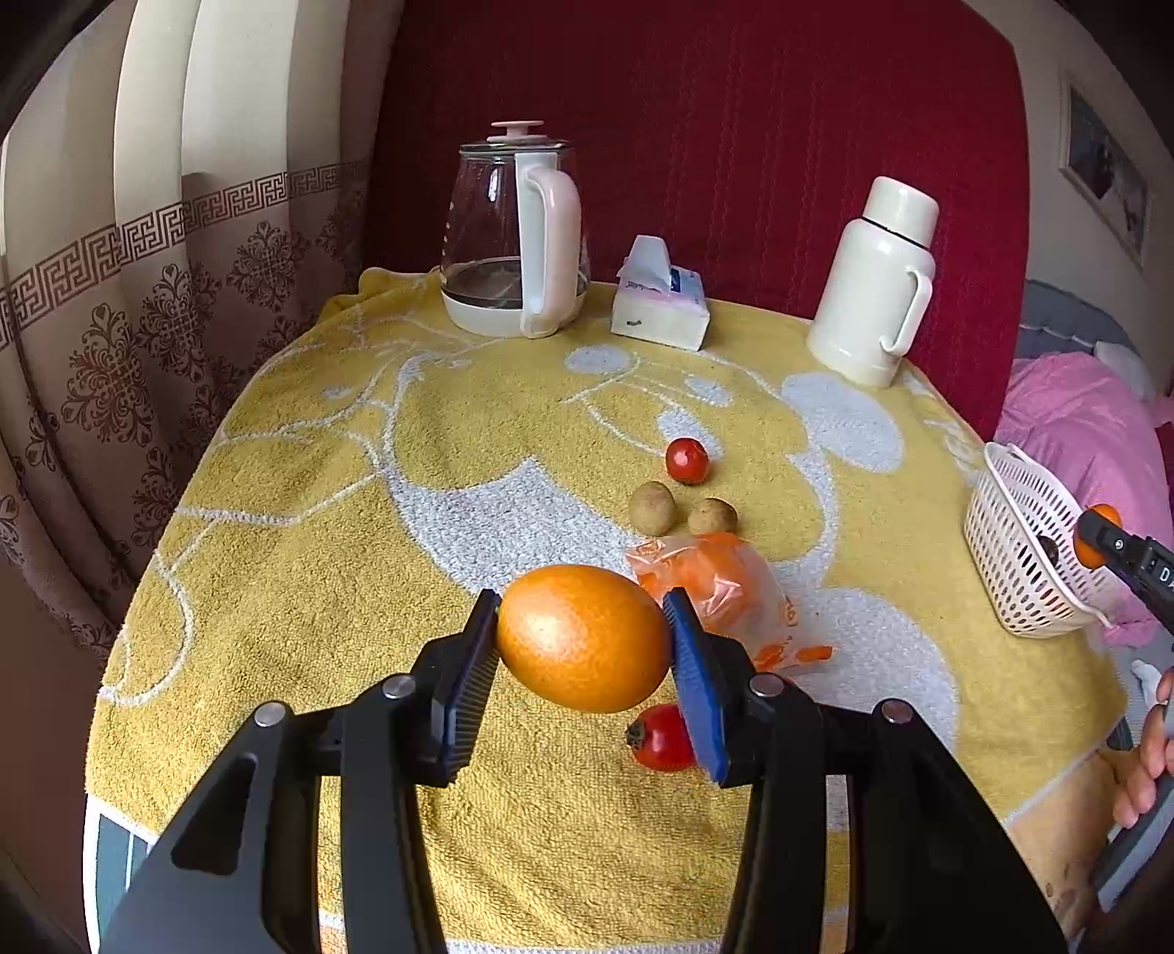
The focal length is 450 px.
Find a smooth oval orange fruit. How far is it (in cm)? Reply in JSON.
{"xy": [582, 646], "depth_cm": 9.5}
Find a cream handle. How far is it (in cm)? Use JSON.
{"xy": [561, 251], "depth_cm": 31.4}
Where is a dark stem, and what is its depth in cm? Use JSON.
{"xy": [636, 734], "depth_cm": 15.0}
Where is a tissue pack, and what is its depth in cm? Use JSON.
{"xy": [661, 304], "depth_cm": 40.4}
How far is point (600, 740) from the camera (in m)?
0.162
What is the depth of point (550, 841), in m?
0.127
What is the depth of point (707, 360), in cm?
40.9
